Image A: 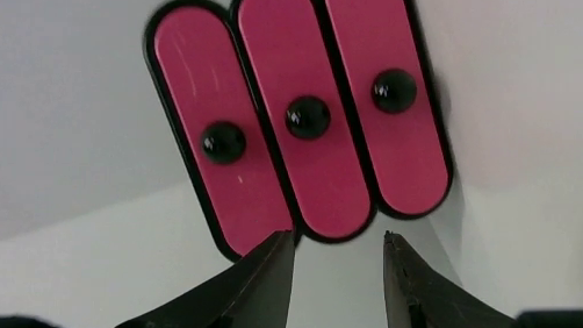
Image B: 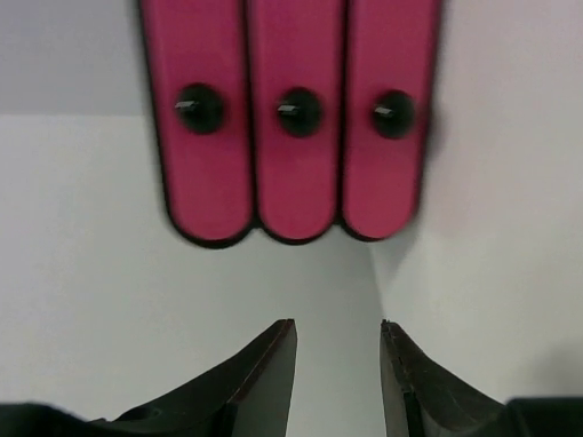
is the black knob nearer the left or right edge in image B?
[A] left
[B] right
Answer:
[A] left
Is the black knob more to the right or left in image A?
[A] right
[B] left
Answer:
[A] right
